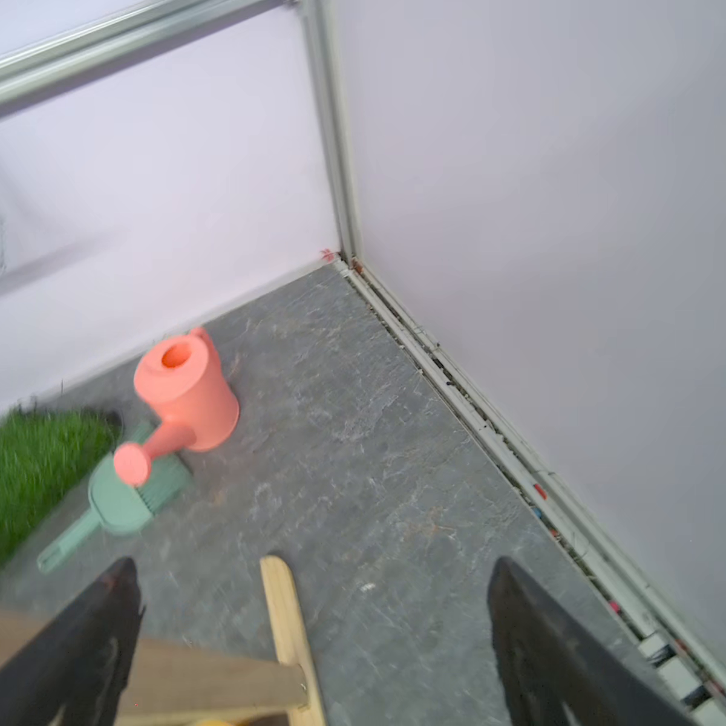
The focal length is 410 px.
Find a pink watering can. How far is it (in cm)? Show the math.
Pixel: (180, 382)
Edges: (140, 361), (185, 447)
Size in the image = sqrt((185 - 140)^2 + (447 - 361)^2) = 97 px
Actual size ≈ 11.4 cm
Depth = focal length * actual size / size in the image = 410 * 11.4 / 97 = 48.2 cm
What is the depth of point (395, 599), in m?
0.408
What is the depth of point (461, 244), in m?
0.455
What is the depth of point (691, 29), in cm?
21.3
